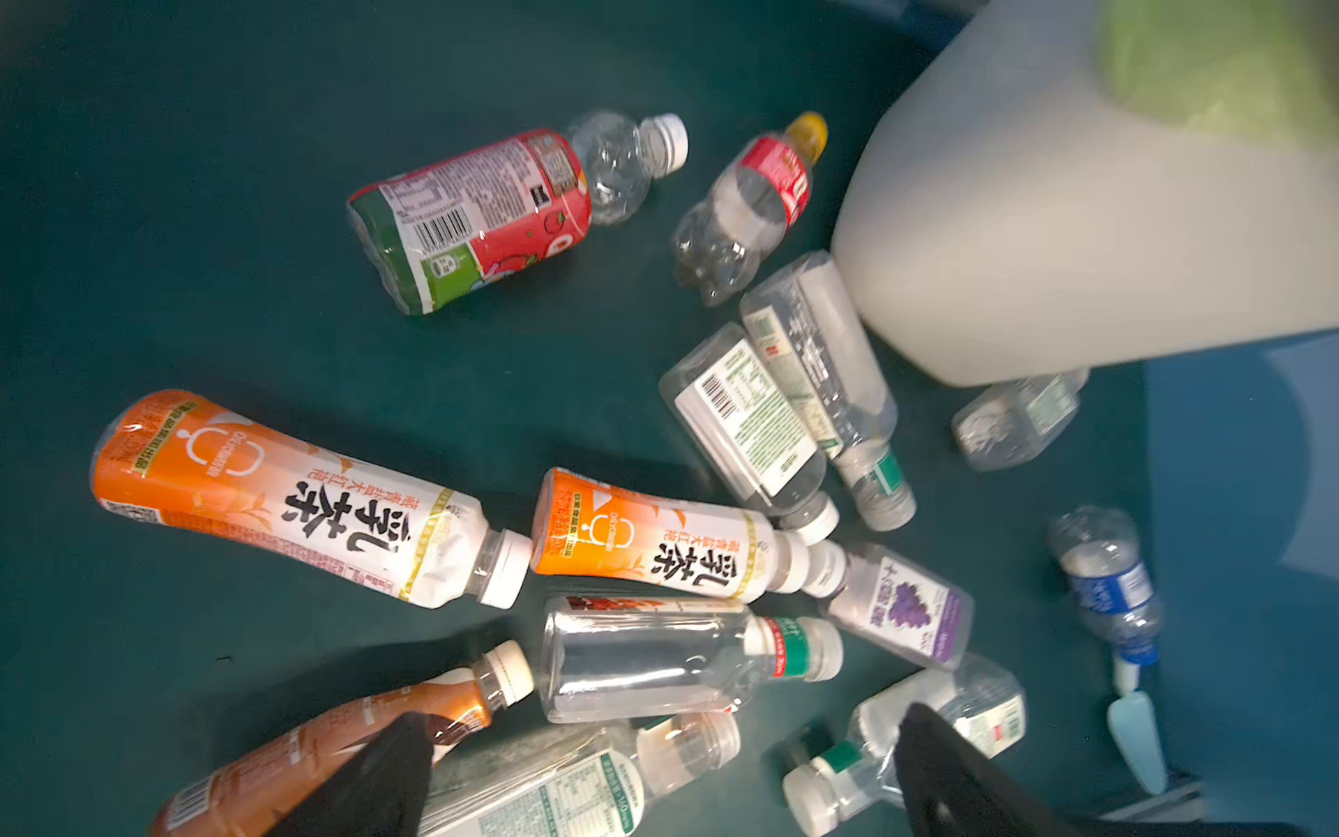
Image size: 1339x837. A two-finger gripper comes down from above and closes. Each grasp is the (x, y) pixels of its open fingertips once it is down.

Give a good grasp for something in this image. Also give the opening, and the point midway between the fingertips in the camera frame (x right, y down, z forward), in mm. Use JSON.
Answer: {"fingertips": [[718, 153], [790, 243]], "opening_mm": 79, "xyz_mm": [68, -172, 339]}

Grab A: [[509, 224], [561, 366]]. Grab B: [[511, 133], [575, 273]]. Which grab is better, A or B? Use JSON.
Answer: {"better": "B", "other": "finger_hits_object"}

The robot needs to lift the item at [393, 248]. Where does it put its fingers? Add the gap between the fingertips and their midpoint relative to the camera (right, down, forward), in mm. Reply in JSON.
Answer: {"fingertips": [[497, 135], [587, 268]], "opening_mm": 87, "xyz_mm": [-73, -143, 287]}

